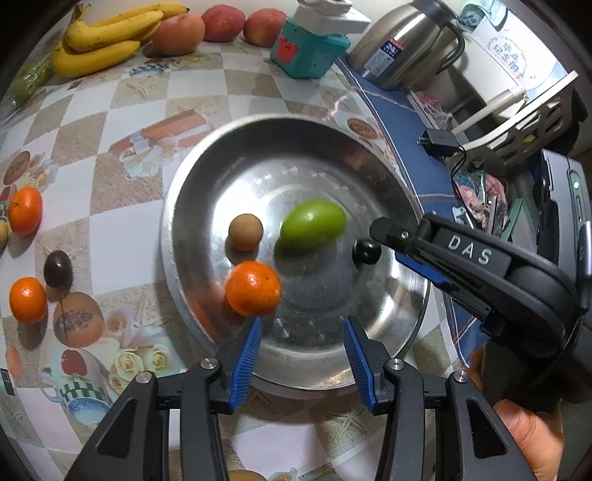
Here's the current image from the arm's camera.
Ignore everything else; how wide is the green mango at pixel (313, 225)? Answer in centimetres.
Something like 3.5 cm.

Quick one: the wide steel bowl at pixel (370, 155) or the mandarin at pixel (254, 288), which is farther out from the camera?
Farther: the wide steel bowl

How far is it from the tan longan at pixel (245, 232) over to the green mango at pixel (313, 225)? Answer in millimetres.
I'd say 47 mm.

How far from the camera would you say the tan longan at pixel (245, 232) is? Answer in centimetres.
Maybe 14.6 cm.

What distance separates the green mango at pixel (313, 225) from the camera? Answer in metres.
It's about 0.158 m away.

